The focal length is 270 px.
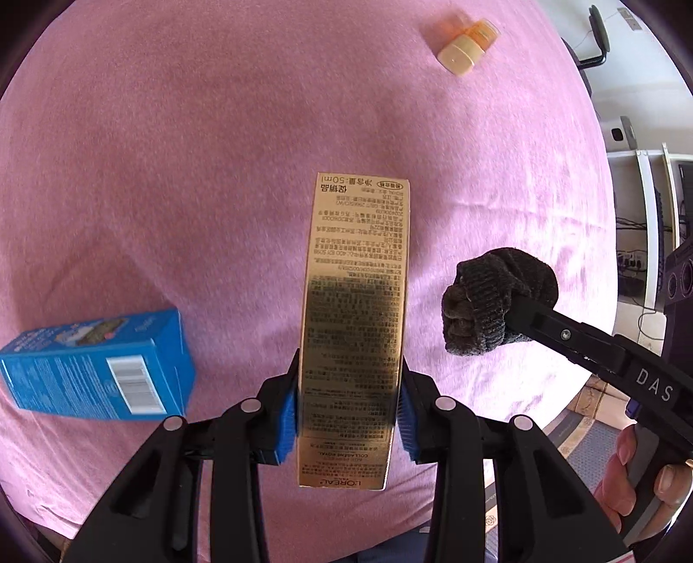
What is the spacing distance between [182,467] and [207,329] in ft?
0.24

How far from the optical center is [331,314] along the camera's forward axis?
8.9 cm

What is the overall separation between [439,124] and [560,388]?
1.085 feet

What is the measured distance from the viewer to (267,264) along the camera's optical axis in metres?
0.12

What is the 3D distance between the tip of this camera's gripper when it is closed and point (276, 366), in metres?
0.04

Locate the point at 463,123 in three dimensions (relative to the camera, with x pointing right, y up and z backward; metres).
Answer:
(0.077, 0.110, -0.141)

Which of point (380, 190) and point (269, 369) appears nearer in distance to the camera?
point (380, 190)

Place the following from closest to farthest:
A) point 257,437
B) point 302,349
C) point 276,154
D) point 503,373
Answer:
point 257,437
point 302,349
point 276,154
point 503,373

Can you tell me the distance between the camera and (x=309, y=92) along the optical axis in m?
0.11

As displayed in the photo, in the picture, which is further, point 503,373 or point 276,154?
point 503,373

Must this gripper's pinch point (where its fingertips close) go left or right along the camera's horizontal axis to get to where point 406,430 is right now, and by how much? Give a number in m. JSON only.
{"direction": "right", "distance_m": 0.019}

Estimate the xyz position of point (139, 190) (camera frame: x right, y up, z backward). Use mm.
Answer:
(-96, 45, -89)

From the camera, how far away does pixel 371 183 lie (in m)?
0.09

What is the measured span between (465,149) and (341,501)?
260mm

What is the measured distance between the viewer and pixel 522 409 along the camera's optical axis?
0.688ft

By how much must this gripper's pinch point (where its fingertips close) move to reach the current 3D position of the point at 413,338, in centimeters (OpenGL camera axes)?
(3.8, 0.6, -1.8)

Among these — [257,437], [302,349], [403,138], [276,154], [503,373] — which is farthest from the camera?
[503,373]

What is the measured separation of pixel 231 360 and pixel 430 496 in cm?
21.9

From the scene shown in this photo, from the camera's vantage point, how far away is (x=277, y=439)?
0.06m

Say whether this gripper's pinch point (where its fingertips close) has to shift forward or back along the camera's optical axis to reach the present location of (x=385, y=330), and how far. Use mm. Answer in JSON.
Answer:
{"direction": "back", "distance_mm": 41}

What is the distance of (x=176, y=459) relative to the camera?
4.6 centimetres

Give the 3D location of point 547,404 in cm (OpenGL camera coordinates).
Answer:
(24.2, -14.0, -23.3)

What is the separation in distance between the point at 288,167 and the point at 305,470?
0.13 meters

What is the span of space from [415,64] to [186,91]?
13.8cm

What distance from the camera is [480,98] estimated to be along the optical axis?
144mm

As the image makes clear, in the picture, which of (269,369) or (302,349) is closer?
(302,349)

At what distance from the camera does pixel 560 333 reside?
0.10 metres
